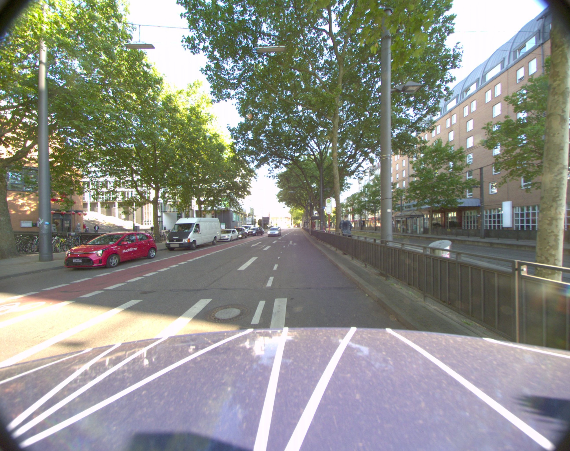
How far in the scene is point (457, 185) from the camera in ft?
73.3

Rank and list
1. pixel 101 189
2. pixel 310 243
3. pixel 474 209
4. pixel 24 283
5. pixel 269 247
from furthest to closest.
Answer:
pixel 474 209 > pixel 101 189 > pixel 310 243 > pixel 269 247 > pixel 24 283

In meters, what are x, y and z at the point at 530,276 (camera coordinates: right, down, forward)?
(8.02, 1.58, 6.57)

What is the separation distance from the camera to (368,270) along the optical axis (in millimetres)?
5870

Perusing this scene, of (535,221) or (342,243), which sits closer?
(342,243)

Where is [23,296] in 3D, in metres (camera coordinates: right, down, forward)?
(-7.14, 1.86, 5.45)

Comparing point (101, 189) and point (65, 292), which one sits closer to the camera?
point (65, 292)

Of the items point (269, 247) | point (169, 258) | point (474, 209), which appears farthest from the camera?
point (474, 209)

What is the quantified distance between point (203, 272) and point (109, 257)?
4.27 m

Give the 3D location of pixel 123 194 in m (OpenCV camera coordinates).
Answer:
(-20.01, -4.06, 24.59)

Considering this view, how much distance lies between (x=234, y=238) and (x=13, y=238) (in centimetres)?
1627

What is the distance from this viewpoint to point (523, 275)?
6.70m

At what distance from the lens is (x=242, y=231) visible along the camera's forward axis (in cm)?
2889

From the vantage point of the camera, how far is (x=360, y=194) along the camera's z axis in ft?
154

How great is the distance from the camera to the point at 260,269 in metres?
7.78

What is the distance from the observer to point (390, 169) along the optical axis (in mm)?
5092

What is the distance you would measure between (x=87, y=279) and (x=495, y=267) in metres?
15.2

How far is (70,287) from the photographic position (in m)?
6.14

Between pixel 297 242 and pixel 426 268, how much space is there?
16.3 meters

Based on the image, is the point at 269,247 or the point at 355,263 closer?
the point at 355,263

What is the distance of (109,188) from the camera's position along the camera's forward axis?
2300 centimetres

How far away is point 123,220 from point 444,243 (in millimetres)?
77262

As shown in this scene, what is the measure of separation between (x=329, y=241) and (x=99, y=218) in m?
68.6
